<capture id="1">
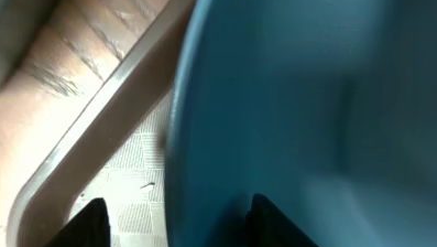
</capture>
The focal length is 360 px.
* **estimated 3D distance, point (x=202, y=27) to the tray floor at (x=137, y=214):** 8.1 cm
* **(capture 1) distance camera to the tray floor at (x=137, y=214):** 12.5 cm
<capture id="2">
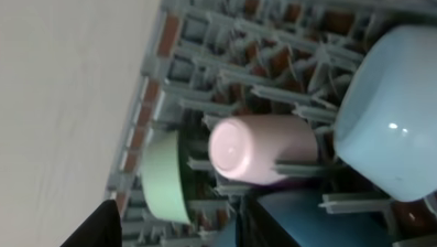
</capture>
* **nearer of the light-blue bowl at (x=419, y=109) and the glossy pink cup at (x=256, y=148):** The light-blue bowl
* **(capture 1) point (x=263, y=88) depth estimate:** 9.0 cm
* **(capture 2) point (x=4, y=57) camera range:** 51.9 cm
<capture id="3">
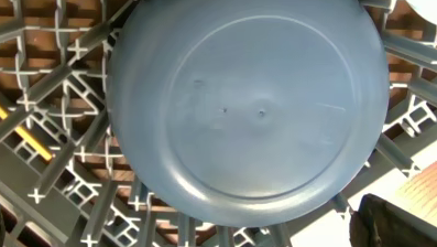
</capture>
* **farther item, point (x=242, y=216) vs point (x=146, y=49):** Point (x=242, y=216)
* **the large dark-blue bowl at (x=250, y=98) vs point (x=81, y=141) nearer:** The large dark-blue bowl at (x=250, y=98)
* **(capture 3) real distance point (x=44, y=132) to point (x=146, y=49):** 17.0 cm
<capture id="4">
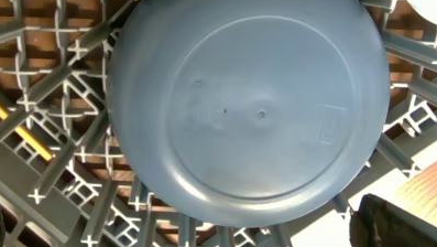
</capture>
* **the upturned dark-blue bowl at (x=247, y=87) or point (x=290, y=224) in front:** The upturned dark-blue bowl at (x=247, y=87)
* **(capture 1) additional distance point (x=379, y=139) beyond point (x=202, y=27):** 4.4 cm
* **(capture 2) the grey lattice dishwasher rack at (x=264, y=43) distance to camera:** 43.9 cm
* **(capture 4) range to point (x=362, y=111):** 23.2 cm
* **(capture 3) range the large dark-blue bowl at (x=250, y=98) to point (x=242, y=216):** 8.7 cm
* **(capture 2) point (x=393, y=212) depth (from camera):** 31.1 cm
